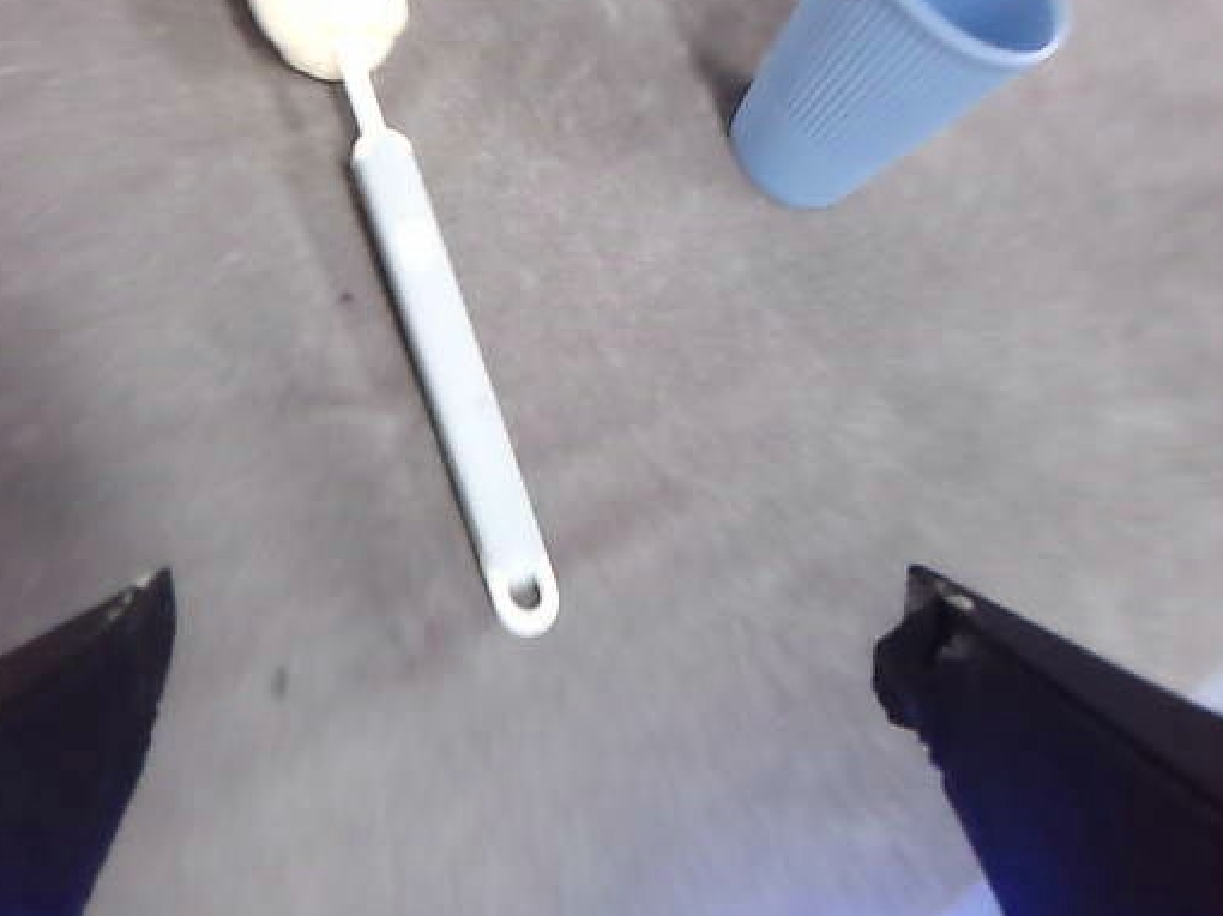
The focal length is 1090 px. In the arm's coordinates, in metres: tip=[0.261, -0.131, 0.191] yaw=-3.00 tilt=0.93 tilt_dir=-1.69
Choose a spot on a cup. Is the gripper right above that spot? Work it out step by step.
Cup: pixel (869, 80)
Spot straight below the gripper: (317, 823)
Offset right in the picture ≈ 0.147 m
Offset up in the picture ≈ 0.226 m
Picture right, in the arm's axes = (cos(yaw), sin(yaw)) = (cos(-3.00), sin(-3.00)) = (-0.990, -0.141)
Picture up, in the arm's axes = (-sin(yaw), cos(yaw)) = (0.141, -0.990)
Move = offset right * picture right + offset up * picture up = 0.147 * (-0.990, -0.141) + 0.226 * (0.141, -0.990) = (-0.114, -0.244) m
Goal = tip + move = (0.261, -0.131) + (-0.114, -0.244) = (0.147, -0.375) m
Distance to move = sqrt((-0.114)^2 + (-0.244)^2) = 0.269 m
Lined up (within 0.02 m)? 0.269 >= 0.02, so no
